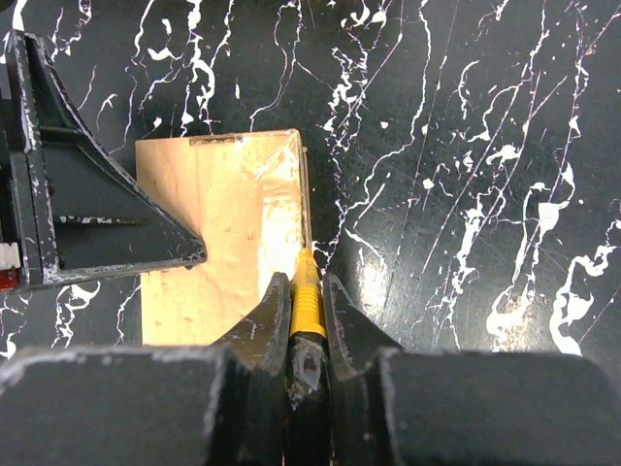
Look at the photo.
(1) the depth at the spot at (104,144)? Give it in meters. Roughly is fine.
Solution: 0.26 m.
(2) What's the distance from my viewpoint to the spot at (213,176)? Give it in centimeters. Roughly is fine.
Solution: 21 cm.
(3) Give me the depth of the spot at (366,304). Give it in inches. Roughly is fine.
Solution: 10 in.
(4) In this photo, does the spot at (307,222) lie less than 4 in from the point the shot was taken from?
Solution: No.
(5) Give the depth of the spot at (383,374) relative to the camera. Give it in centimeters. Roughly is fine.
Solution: 4 cm.
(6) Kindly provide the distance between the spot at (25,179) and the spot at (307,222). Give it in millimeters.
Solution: 136 mm.
